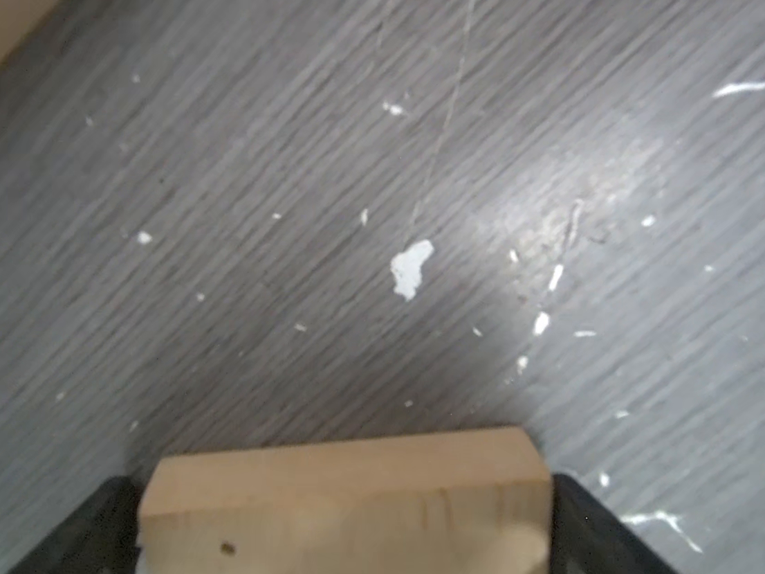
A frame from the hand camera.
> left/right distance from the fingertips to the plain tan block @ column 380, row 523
9 millimeters right.
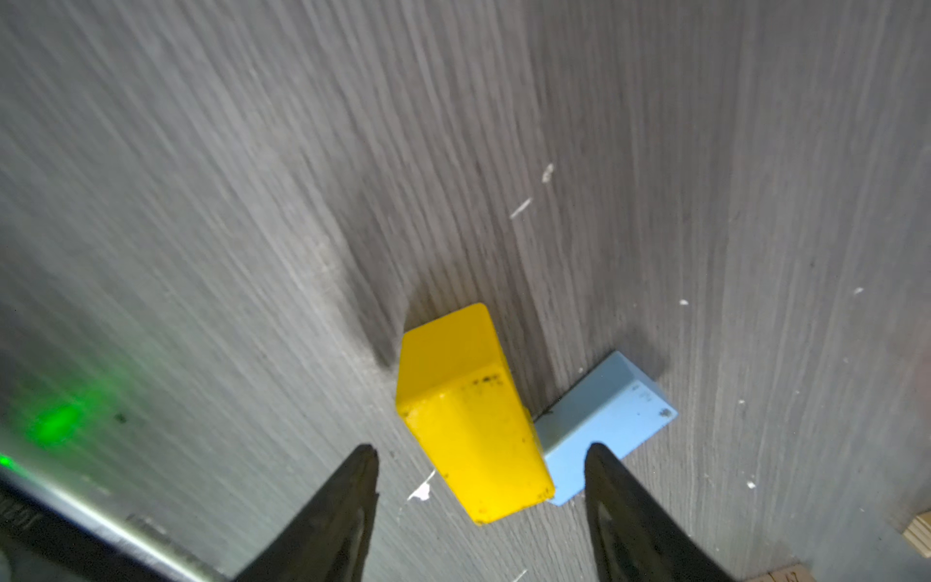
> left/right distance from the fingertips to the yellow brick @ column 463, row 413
2 millimeters left.
